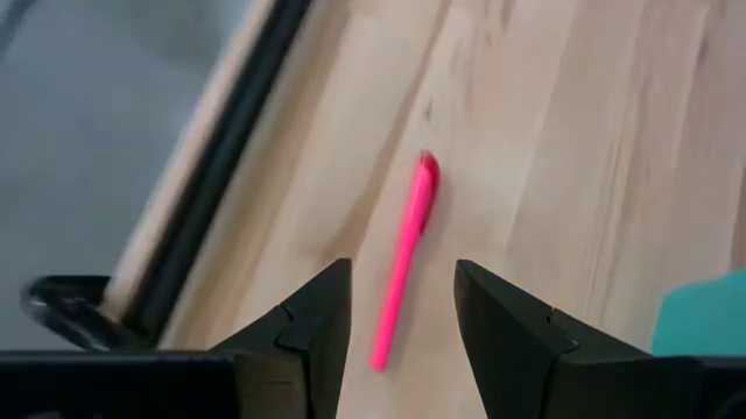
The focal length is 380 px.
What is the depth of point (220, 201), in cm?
24.4
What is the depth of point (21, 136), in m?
1.229
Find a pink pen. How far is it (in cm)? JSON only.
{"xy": [426, 180], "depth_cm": 24.0}
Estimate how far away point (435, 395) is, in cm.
22.2
